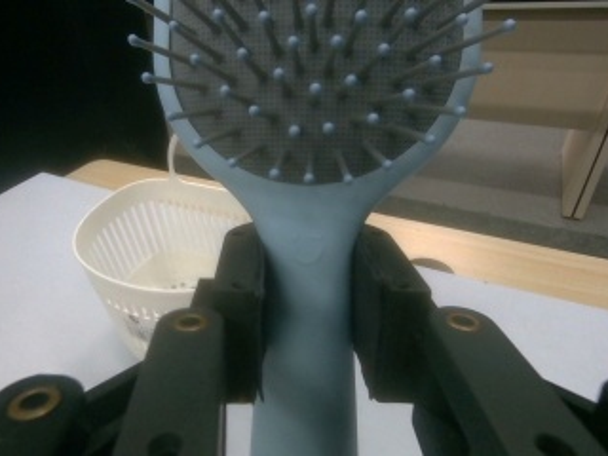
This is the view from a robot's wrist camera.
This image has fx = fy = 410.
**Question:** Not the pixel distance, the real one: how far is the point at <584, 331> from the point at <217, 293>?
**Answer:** 34.3 centimetres.

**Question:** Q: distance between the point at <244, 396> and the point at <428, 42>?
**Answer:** 7.6 centimetres.

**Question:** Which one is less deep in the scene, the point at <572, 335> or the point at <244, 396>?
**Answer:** The point at <244, 396>.

